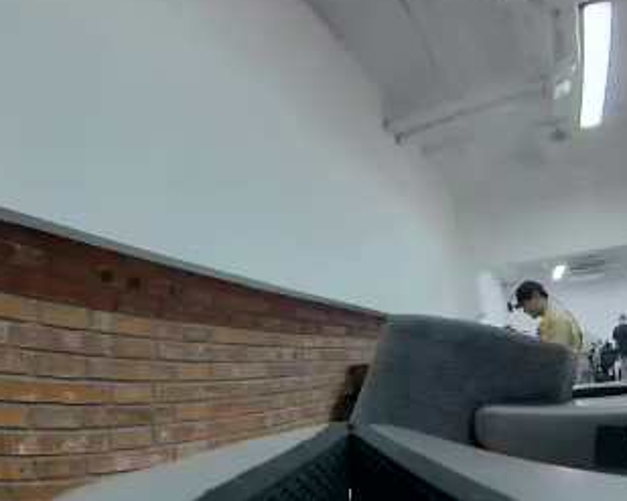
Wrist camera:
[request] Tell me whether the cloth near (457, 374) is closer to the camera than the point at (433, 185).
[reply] yes
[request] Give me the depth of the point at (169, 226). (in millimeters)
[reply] 755 millimeters
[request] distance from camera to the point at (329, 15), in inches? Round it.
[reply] 69 inches
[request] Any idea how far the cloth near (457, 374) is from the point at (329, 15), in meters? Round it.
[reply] 2.29 meters
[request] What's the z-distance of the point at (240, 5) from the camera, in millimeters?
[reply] 1136 millimeters
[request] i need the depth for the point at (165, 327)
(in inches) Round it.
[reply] 33 inches
